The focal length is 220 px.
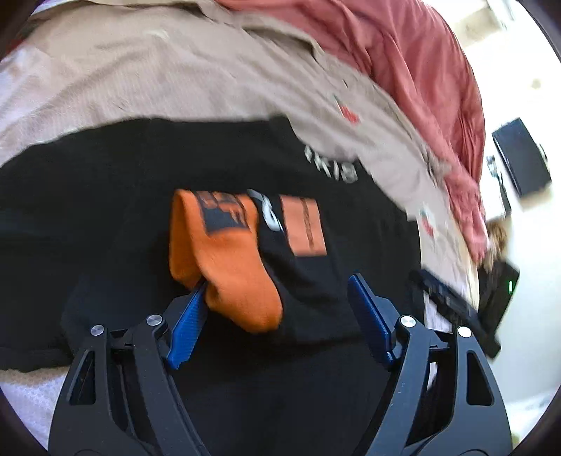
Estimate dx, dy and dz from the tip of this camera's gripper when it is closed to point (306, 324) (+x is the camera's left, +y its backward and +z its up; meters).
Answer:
(-0.018, -0.003, -0.033)

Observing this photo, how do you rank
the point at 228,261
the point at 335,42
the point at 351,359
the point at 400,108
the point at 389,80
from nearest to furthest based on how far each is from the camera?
1. the point at 228,261
2. the point at 351,359
3. the point at 335,42
4. the point at 389,80
5. the point at 400,108

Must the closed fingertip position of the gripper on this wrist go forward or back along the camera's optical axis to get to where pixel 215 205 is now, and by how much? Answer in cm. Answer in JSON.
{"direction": "back", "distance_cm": 2.3}

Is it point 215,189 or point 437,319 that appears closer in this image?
point 215,189

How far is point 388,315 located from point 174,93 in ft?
0.745

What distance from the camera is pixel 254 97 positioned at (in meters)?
0.202

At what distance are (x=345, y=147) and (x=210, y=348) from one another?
0.282 m

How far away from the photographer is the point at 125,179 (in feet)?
0.353

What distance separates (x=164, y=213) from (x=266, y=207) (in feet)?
0.232

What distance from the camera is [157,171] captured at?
12.1 cm

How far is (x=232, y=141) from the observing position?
16.1cm

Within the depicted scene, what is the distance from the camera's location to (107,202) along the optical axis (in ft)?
0.320

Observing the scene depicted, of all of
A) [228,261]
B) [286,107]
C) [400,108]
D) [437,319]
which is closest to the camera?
[228,261]

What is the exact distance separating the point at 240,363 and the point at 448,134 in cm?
97.1

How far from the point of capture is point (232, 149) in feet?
0.519

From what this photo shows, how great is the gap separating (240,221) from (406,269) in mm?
263

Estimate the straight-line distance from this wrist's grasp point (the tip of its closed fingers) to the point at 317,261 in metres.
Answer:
0.053

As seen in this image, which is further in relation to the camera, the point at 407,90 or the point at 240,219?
the point at 407,90

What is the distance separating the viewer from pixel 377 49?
1.227ft

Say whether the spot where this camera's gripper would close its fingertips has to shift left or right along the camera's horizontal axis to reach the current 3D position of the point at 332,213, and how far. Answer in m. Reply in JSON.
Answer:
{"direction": "right", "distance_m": 0.051}

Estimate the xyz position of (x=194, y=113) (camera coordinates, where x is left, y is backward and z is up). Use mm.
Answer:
(75, -161, 97)

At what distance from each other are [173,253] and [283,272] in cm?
7.2

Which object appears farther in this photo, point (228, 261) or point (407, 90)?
point (407, 90)

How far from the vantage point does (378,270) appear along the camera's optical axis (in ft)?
0.743

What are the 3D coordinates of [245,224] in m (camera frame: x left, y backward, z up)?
(0.019, -0.117, 0.000)

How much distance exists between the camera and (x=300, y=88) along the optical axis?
25.9 cm

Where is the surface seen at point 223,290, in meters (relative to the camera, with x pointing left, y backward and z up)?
(0.025, -0.090, -0.029)
